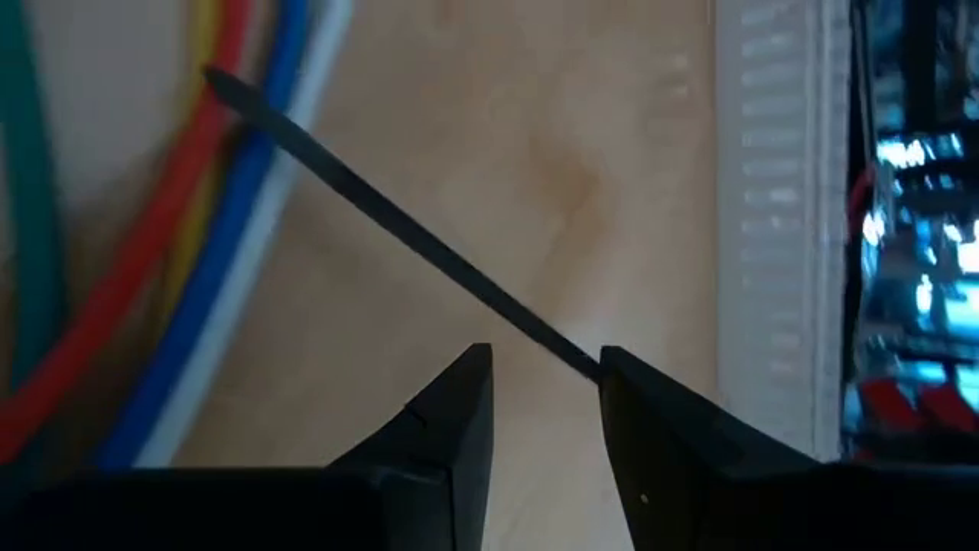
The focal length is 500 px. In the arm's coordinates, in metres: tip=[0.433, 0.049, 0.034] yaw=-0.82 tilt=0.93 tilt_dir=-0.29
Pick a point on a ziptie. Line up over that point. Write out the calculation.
Ziptie: at (396, 215)
Going straight down, the gripper lands at: (442, 353)
Error right in the image ≈ -0.020 m
Error up in the image ≈ 0.033 m
Image right, in the arm's axes = (cos(yaw), sin(yaw)) = (cos(-0.82), sin(-0.82)) = (0.682, -0.731)
Image up, in the arm's axes = (-sin(yaw), cos(yaw)) = (0.731, 0.682)
Move = error right × image right + error up × image up = -0.020 × (0.682, -0.731) + 0.033 × (0.731, 0.682) = (0.010, 0.037) m
Goal = tip + move = (0.433, 0.049) + (0.010, 0.037) = (0.443, 0.086) m
Distance to move = √(0.010² + 0.037²) = 0.038 m
Lined up already (within 0.02 m)? 0.038 ≥ 0.02, so no
